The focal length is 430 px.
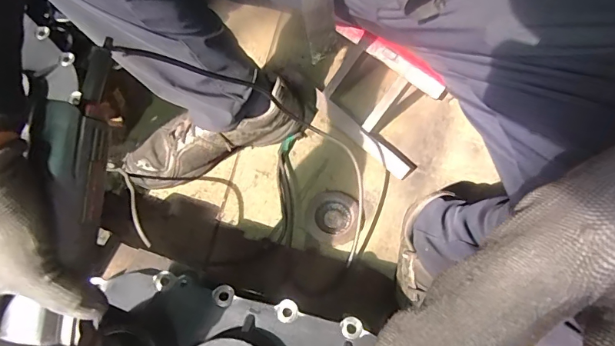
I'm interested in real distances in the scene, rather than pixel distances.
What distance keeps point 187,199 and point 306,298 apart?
0.248 metres

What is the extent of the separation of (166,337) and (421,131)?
0.518 metres

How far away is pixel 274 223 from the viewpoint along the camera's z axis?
0.671m

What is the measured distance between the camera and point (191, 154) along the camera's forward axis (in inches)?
26.28

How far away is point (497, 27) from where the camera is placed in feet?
0.974

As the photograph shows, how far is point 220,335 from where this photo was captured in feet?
1.466

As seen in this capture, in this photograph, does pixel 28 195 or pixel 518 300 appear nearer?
pixel 518 300

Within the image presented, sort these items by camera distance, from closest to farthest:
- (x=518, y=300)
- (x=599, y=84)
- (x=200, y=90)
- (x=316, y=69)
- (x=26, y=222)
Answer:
(x=518, y=300), (x=599, y=84), (x=26, y=222), (x=200, y=90), (x=316, y=69)

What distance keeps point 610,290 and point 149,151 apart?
0.660 meters

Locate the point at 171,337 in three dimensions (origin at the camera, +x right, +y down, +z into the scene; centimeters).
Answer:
(-14.1, 17.0, 44.6)

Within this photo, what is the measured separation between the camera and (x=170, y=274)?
48.8 centimetres

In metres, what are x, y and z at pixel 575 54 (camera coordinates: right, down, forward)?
(0.164, -0.072, 0.264)

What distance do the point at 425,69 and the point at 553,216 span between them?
0.444 meters

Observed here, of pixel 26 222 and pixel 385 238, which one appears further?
pixel 385 238

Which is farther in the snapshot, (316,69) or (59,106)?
(316,69)

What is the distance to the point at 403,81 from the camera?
2.230ft

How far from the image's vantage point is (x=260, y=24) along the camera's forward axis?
86.9 cm

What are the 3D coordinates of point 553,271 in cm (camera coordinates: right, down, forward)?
(5.3, 2.1, 9.2)

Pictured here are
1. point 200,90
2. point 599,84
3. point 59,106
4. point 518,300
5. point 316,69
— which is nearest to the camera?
point 518,300

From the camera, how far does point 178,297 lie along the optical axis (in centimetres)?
47.1

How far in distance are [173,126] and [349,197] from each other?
0.302m

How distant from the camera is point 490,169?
715 mm

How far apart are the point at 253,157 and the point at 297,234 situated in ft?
0.520
